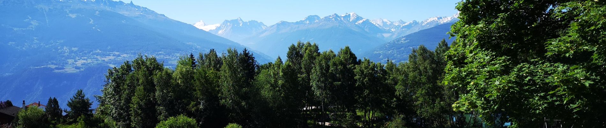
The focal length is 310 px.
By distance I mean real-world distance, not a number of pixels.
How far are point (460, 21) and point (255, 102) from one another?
2889 centimetres

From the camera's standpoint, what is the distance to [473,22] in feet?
40.8

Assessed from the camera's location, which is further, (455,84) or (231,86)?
(231,86)

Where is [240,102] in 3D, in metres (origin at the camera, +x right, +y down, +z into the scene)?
(-7.91, 4.89, 39.38)

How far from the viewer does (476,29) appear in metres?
11.4

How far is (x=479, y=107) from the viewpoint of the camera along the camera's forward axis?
1127cm

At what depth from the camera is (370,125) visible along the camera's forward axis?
4619 centimetres

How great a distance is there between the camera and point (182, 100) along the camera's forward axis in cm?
4256

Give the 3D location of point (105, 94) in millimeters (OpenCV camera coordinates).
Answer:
(-35930, 5490, 56812)

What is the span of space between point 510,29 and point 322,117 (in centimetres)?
3523

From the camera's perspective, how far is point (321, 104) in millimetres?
44281

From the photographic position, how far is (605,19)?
8094mm

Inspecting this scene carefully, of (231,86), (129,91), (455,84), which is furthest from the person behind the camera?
(129,91)

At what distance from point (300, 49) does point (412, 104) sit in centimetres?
2027

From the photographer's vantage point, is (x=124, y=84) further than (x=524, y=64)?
Yes

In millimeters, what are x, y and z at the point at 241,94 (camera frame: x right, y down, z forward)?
(-7707, 3864, 39156)

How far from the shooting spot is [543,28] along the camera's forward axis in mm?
10992

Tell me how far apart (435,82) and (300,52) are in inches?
862

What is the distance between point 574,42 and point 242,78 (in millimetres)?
35369

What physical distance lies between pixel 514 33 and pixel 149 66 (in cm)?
5640

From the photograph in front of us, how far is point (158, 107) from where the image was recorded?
42125 millimetres

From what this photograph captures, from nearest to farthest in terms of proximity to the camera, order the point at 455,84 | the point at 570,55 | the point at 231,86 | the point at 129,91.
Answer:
1. the point at 570,55
2. the point at 455,84
3. the point at 231,86
4. the point at 129,91

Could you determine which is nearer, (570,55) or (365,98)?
(570,55)
